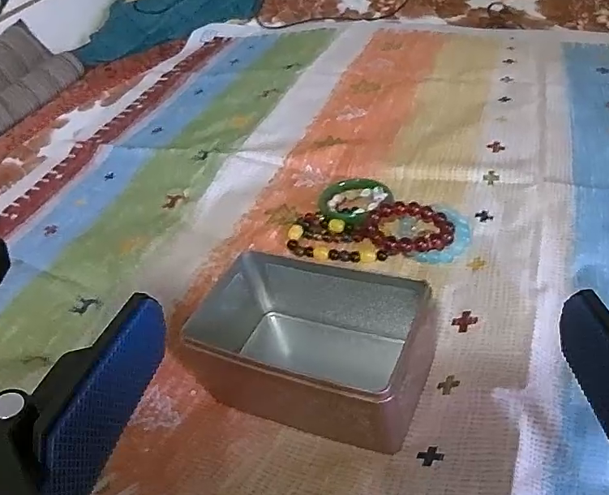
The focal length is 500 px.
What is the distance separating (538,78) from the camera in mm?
599

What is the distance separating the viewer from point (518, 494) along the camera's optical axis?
9.60 inches

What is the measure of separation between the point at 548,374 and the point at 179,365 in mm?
269

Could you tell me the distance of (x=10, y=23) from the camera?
0.946m

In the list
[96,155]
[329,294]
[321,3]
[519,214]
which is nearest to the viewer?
[329,294]

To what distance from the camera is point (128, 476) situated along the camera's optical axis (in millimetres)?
299

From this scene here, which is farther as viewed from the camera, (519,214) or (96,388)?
(519,214)

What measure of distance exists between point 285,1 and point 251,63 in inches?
11.80

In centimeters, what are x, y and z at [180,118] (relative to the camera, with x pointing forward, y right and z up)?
(70.7, -18.7, 18.4)

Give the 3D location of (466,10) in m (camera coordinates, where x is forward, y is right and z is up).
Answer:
(0.814, 0.296, 0.435)

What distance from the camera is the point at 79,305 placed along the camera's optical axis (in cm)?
44.4

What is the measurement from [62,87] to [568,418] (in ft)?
3.270

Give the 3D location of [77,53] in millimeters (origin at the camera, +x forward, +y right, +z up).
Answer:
(983, -527, 411)

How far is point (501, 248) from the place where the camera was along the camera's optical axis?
40.0 cm

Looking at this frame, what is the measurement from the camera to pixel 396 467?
28.4 cm

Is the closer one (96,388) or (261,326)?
(96,388)

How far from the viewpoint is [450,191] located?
0.467 m

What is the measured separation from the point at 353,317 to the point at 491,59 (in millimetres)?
500

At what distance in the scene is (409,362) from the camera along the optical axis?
28.4 centimetres

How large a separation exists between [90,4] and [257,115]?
823mm

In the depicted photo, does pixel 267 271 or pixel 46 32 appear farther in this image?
pixel 46 32

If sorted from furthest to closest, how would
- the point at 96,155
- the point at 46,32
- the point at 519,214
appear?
1. the point at 46,32
2. the point at 96,155
3. the point at 519,214

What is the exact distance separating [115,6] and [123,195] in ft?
2.389
